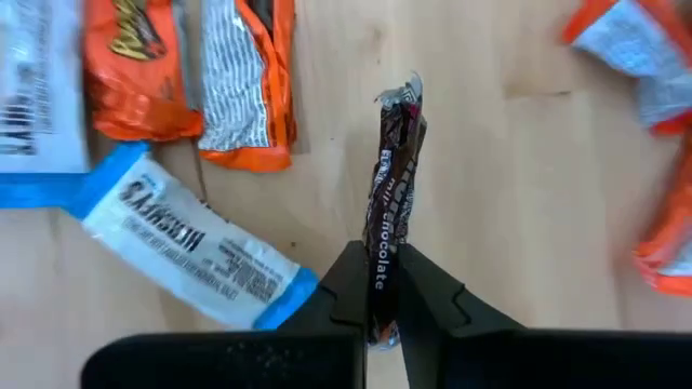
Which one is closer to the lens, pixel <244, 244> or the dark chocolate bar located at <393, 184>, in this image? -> the dark chocolate bar located at <393, 184>
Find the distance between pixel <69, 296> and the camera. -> 0.131 metres
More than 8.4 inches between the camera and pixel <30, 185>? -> no
